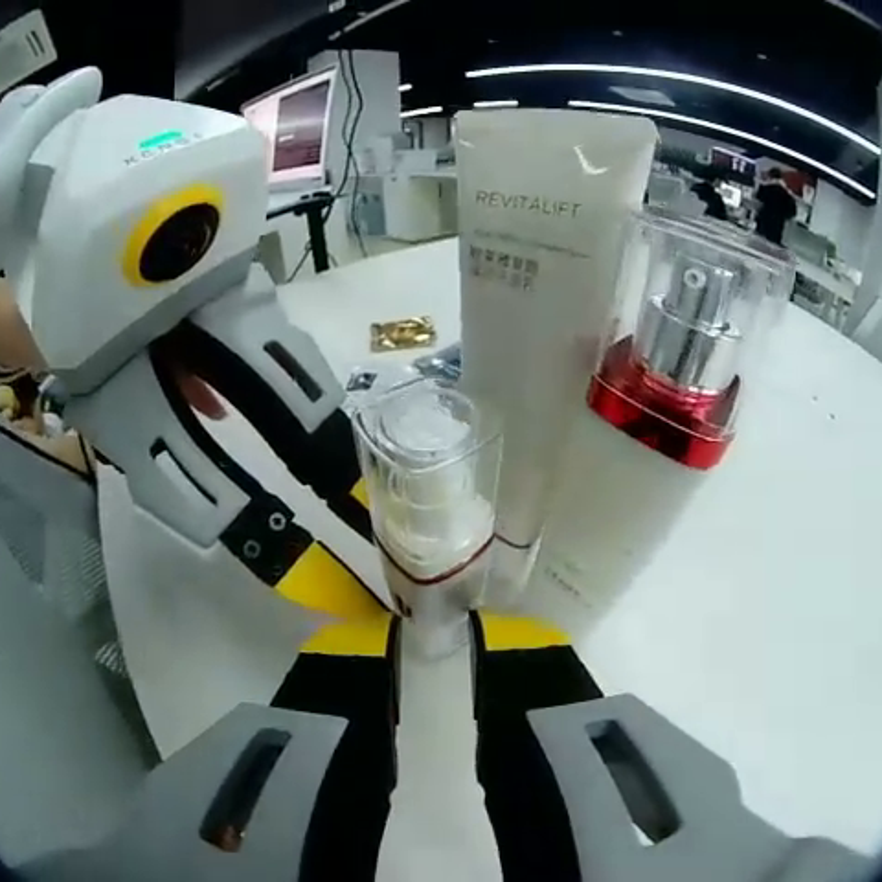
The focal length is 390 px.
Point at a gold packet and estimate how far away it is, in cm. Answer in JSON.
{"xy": [403, 333], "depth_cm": 38.1}
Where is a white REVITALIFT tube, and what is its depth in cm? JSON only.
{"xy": [544, 313], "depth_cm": 9.8}
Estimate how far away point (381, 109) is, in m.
2.962
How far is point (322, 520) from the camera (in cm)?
21.3
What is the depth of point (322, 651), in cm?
8.1
